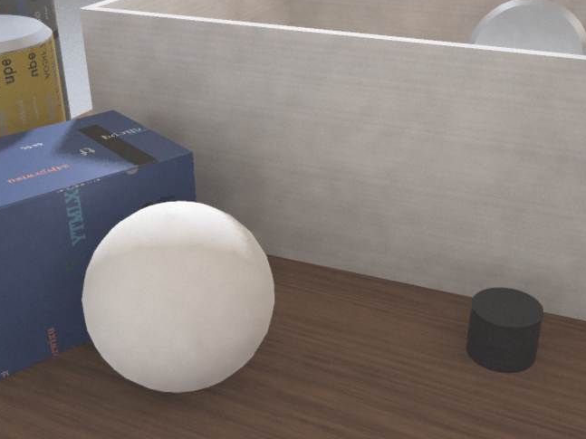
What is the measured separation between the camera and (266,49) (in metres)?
0.34

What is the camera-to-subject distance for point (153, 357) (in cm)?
26.4

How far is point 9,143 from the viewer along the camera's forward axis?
0.34 meters

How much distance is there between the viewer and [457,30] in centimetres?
55.6

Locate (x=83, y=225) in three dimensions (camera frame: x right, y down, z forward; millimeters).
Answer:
(-85, 3, 306)

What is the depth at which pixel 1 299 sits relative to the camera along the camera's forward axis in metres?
0.29

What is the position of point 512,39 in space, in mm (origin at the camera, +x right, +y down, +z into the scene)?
(118, -97, 398)

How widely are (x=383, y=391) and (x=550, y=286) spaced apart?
9.8cm

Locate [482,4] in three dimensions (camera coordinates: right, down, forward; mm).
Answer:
(139, -158, 541)

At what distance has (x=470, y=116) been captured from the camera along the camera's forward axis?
0.32 m

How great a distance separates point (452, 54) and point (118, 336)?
175 mm

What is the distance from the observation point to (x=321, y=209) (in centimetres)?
37.0

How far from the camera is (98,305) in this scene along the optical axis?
26.8 cm

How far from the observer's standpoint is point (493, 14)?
400mm
